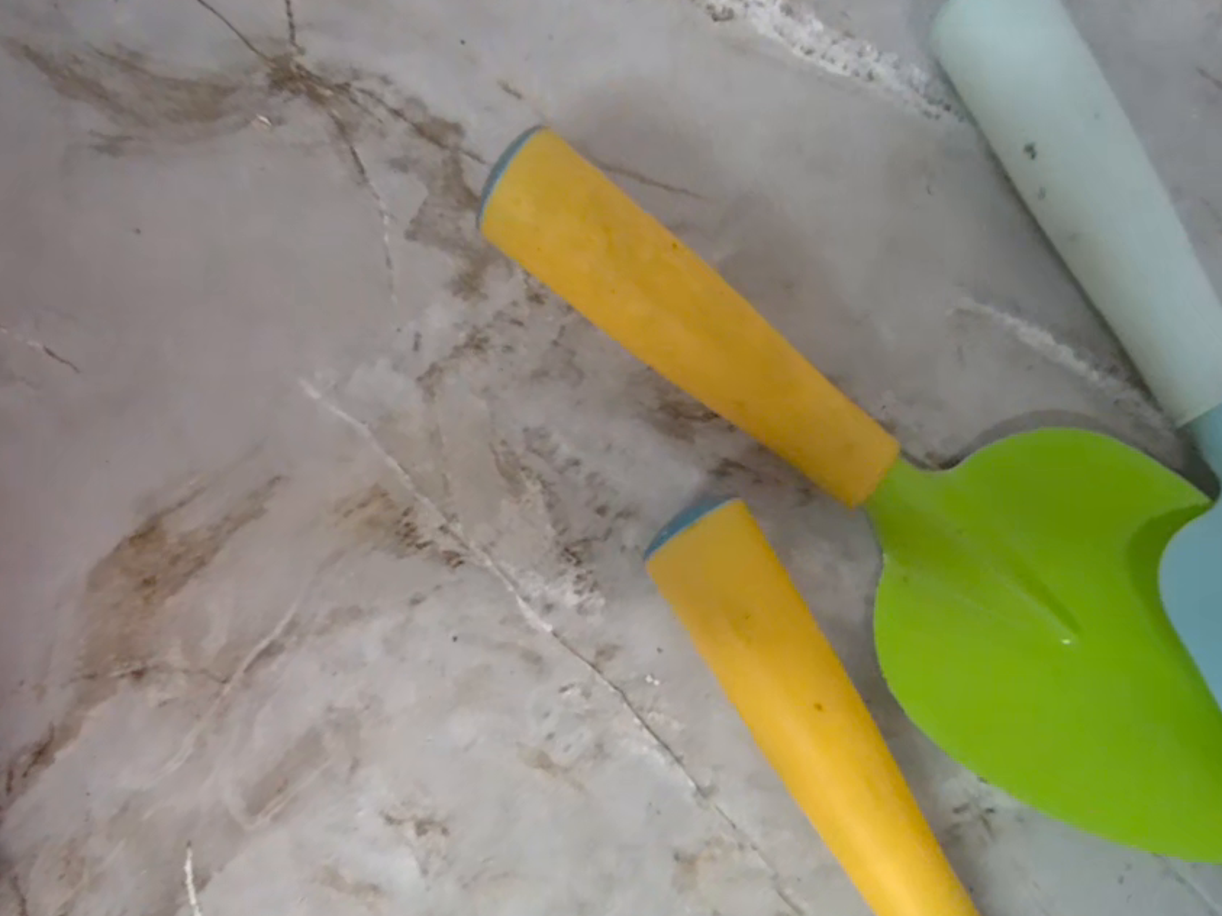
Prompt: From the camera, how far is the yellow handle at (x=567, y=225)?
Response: around 0.199 m

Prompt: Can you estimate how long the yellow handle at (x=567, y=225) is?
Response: around 0.100 m

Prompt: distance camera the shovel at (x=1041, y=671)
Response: around 0.204 m

